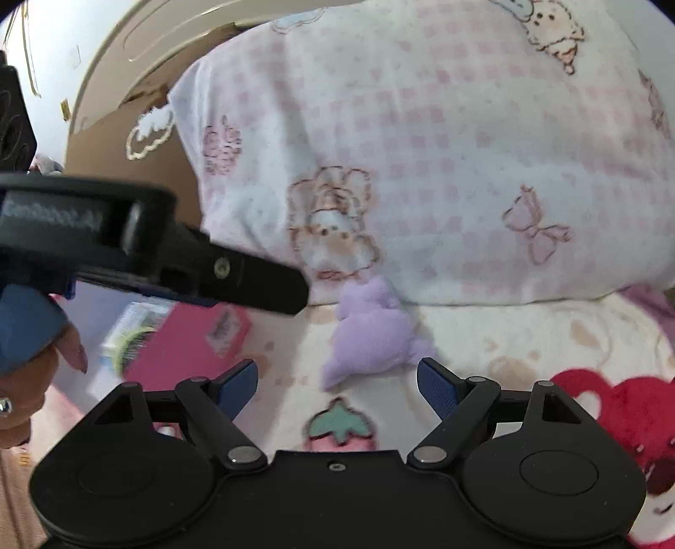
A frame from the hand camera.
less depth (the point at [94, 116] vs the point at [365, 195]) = The point at [365, 195]
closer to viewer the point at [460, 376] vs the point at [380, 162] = The point at [460, 376]
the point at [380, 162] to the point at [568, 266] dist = 22.2 cm
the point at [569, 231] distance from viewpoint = 24.6 cm
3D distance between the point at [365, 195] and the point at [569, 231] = 21.6 cm
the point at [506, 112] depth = 23.8 cm
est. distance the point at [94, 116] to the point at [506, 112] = 92.9 cm
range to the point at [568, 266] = 25.5 cm
